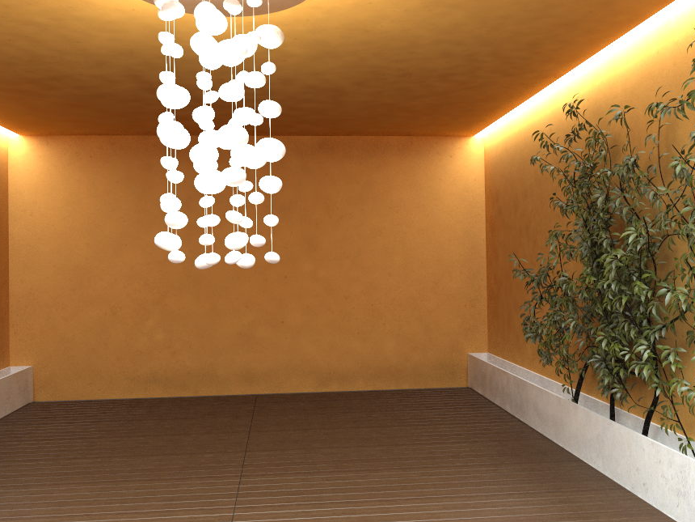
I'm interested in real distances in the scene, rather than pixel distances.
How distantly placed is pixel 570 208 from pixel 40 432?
4981mm

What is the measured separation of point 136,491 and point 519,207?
4592 mm

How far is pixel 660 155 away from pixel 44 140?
655 centimetres

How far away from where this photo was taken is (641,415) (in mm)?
4923

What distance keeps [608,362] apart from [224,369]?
4.82 m

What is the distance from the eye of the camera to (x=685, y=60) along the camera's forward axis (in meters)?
4.29

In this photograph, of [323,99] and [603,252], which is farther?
[323,99]

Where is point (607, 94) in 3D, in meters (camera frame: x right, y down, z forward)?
(1.95, -1.25, 5.33)

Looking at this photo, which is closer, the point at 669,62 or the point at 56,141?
the point at 669,62

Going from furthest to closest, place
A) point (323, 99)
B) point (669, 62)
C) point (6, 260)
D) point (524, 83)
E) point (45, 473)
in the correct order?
point (6, 260), point (323, 99), point (524, 83), point (45, 473), point (669, 62)

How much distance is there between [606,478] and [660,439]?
47cm

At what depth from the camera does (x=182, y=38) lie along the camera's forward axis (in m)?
4.75

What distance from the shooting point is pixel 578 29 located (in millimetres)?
4668

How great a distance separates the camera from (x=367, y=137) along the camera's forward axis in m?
8.48

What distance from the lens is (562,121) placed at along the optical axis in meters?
6.19

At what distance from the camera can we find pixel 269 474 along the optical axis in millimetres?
5089

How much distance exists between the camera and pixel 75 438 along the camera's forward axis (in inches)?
247

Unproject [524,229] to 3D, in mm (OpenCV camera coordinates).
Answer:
(1787, -319, 7233)

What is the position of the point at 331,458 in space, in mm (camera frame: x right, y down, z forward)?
(-120, 1501, 5481)

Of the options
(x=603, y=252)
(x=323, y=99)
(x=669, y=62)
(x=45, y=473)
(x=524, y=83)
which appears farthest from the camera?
(x=323, y=99)

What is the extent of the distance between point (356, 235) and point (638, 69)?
4.19m

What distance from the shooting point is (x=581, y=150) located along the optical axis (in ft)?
17.8

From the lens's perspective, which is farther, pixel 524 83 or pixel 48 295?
pixel 48 295
